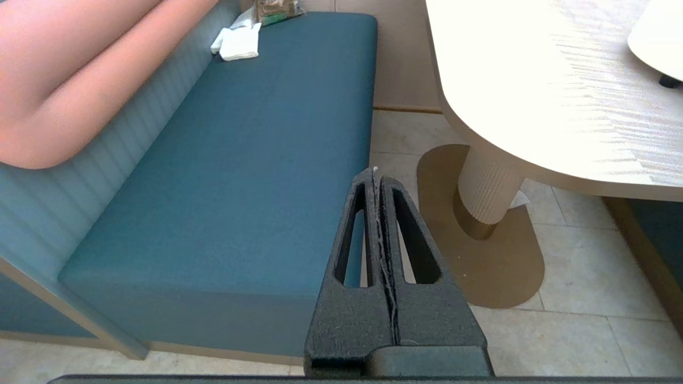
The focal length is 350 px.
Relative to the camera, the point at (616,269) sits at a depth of 122.1 cm.
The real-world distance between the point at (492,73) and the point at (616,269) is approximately 113.2 cm.
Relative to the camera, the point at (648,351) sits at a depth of 103.8 cm.
